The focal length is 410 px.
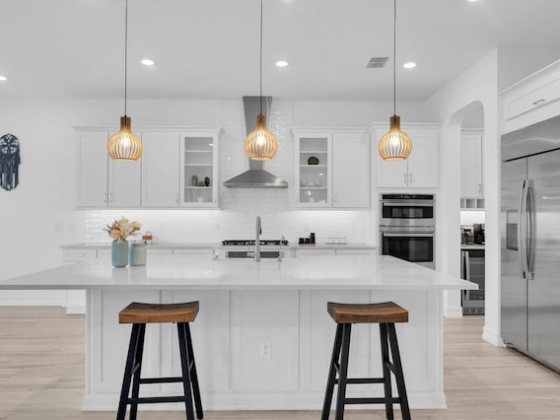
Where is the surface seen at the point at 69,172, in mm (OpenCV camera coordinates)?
(-2989, -538, 5774)

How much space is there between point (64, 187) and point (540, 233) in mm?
5759

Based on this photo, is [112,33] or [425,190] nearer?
[112,33]

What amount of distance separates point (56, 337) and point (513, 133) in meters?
4.90

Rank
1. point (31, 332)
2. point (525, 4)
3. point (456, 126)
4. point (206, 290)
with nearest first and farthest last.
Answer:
point (206, 290) → point (525, 4) → point (31, 332) → point (456, 126)

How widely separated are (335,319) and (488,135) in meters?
2.96

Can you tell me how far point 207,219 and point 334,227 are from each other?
182 centimetres

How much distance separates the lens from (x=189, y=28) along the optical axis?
11.9 feet

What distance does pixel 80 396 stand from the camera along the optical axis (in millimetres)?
2858

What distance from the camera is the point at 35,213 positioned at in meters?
5.76

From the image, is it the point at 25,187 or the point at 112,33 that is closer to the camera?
the point at 112,33

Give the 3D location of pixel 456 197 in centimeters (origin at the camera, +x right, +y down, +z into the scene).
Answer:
(227, -16, 524)

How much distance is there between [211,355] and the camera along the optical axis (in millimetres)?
2678

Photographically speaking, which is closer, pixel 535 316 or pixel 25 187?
pixel 535 316

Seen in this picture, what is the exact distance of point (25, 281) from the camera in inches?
90.7

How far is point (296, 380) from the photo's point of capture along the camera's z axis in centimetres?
270

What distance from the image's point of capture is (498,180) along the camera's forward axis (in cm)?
400

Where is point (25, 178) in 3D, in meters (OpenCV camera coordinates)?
(-3.61, -0.44, 5.76)

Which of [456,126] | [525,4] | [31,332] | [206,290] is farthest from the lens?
[456,126]

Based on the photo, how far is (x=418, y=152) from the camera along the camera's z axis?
17.5 feet

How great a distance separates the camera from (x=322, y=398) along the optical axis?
269 centimetres

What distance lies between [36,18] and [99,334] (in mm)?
2722

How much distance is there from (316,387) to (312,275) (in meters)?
0.77
